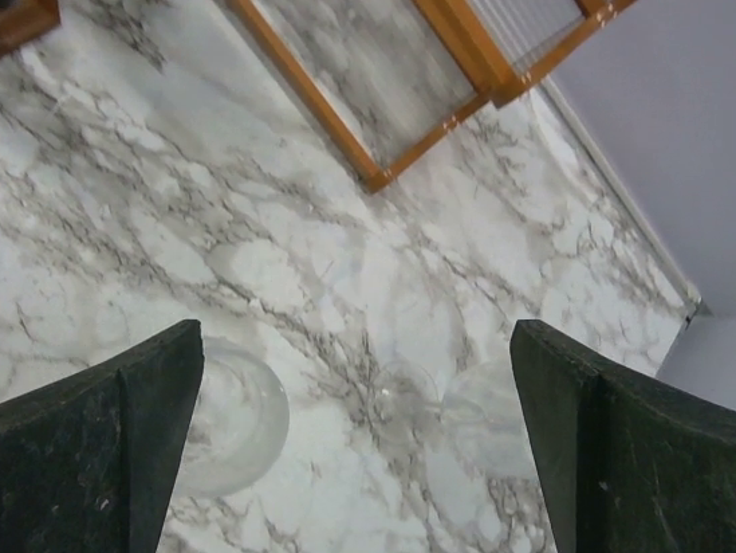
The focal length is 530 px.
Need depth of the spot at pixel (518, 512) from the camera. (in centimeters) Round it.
Roughly 49 centimeters.
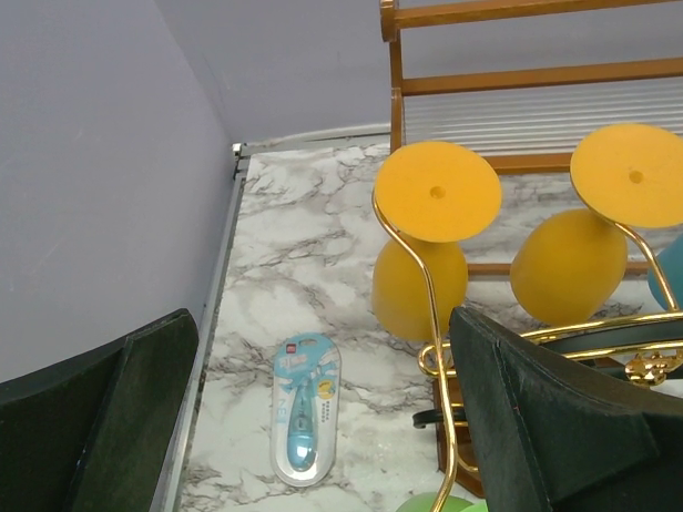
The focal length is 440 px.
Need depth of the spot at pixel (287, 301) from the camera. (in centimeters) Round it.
Roughly 56 centimeters.
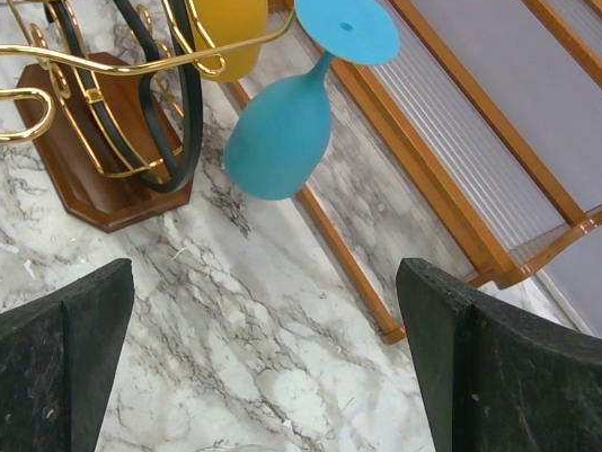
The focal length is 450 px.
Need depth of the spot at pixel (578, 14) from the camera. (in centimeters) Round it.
Roughly 36 centimeters.
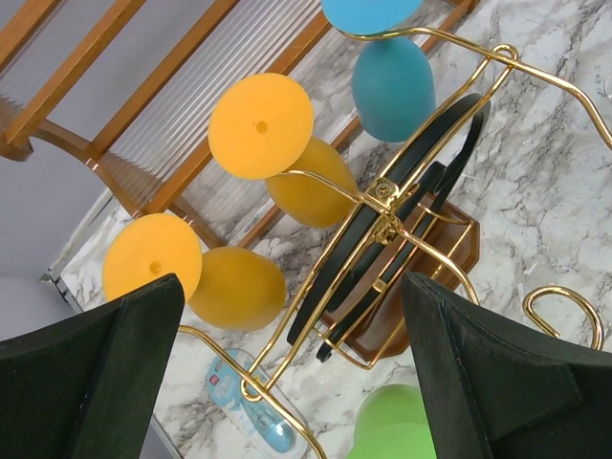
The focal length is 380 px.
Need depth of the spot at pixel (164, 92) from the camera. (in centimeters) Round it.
Roughly 45 centimeters.
